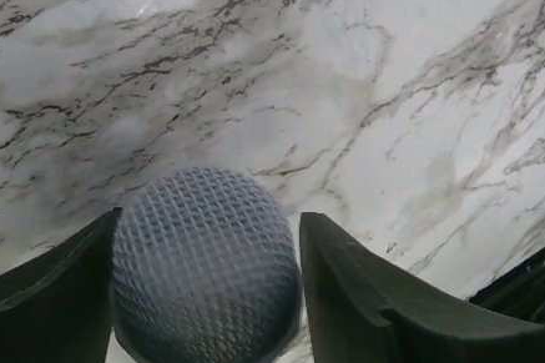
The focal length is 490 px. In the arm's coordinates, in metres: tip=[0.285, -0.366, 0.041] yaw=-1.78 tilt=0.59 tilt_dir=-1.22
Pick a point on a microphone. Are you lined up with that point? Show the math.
Microphone: at (205, 268)
Going straight down, the gripper lands at: (216, 224)
Offset right in the image ≈ -0.014 m
Offset up in the image ≈ 0.009 m (as if seen from straight overhead; perspective puts the point's pixel below the landing spot)
Image right, in the arm's axes = (cos(yaw), sin(yaw)) = (cos(-1.78), sin(-1.78)) = (-0.208, -0.978)
Image up, in the arm's axes = (-sin(yaw), cos(yaw)) = (0.978, -0.208)
Move = offset right * image right + offset up * image up = -0.014 * (-0.208, -0.978) + 0.009 * (0.978, -0.208) = (0.012, 0.012) m
New position = tip + move = (0.285, -0.366) + (0.012, 0.012) = (0.297, -0.354) m
Length of the move = sqrt(0.012^2 + 0.012^2) = 0.017 m
Lined up (within 0.02 m)? 0.017 < 0.02, so yes
